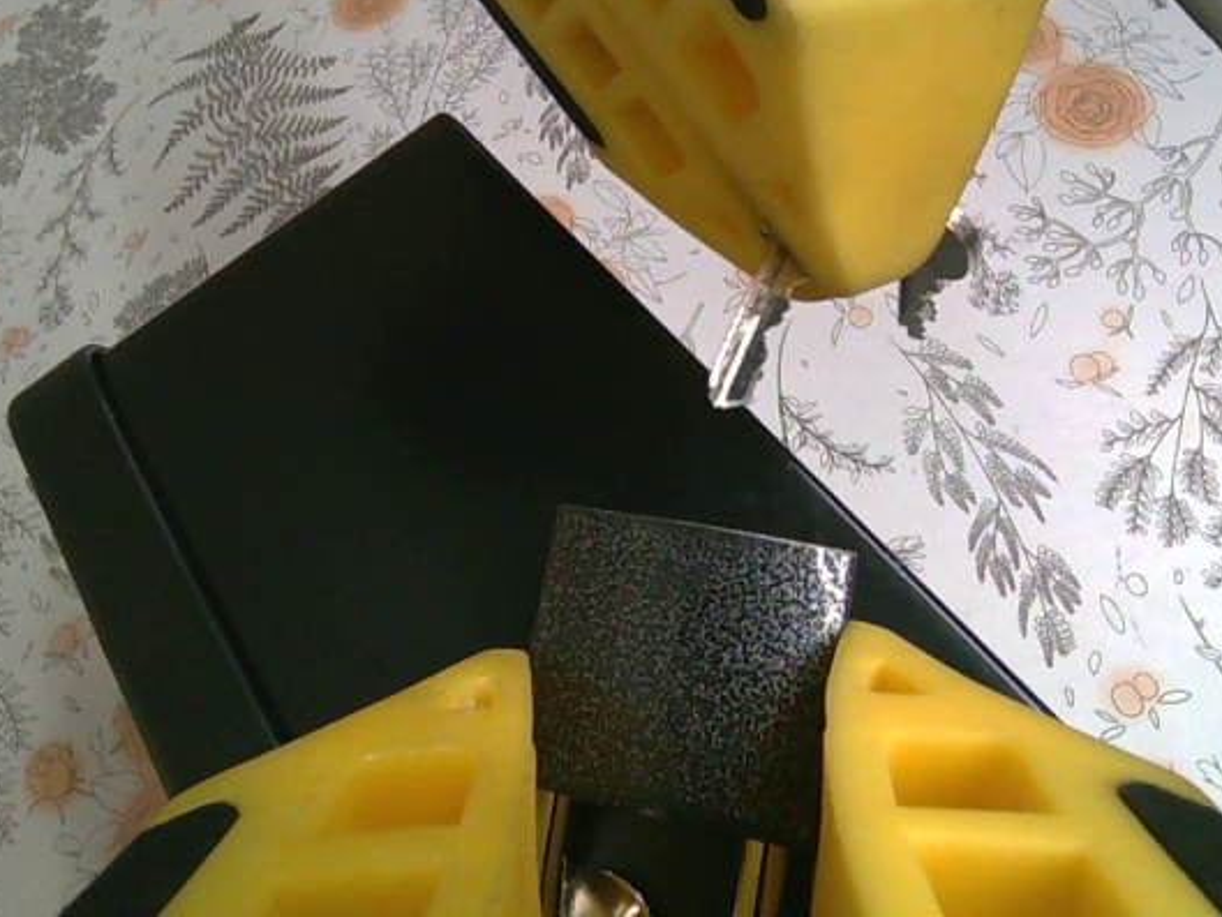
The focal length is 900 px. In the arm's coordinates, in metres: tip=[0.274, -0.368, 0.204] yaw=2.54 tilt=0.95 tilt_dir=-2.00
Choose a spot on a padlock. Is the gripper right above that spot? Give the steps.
Padlock: at (696, 666)
Spot straight below the gripper: (674, 693)
Error right in the image: about 0.004 m
Error up in the image: about 0.001 m
Image right, in the arm's axes = (cos(yaw), sin(yaw)) = (cos(2.54), sin(2.54)) = (-0.824, 0.566)
Image up, in the arm's axes = (-sin(yaw), cos(yaw)) = (-0.566, -0.824)
Move = error right * image right + error up * image up = 0.004 * (-0.824, 0.566) + 0.001 * (-0.566, -0.824) = (-0.004, 0.001) m
Target = tip + move = (0.274, -0.368) + (-0.004, 0.001) = (0.270, -0.367) m
Length of the move = sqrt((-0.004)^2 + 0.001^2) = 0.004 m
Lined up (within 0.02 m)? 0.004 < 0.02, so yes
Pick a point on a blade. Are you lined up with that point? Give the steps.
Blade: at (747, 329)
Spot straight below the gripper: (674, 693)
Error right in the image: about 0.011 m
Error up in the image: about 0.035 m
Image right, in the arm's axes = (cos(yaw), sin(yaw)) = (cos(2.54), sin(2.54)) = (-0.824, 0.566)
Image up, in the arm's axes = (-sin(yaw), cos(yaw)) = (-0.566, -0.824)
Move = error right * image right + error up * image up = 0.011 * (-0.824, 0.566) + 0.035 * (-0.566, -0.824) = (-0.029, -0.023) m
Target = tip + move = (0.274, -0.368) + (-0.029, -0.023) = (0.245, -0.391) m
Length of the move = sqrt((-0.029)^2 + (-0.023)^2) = 0.037 m
Lined up (within 0.02 m)? 0.037 >= 0.02, so no
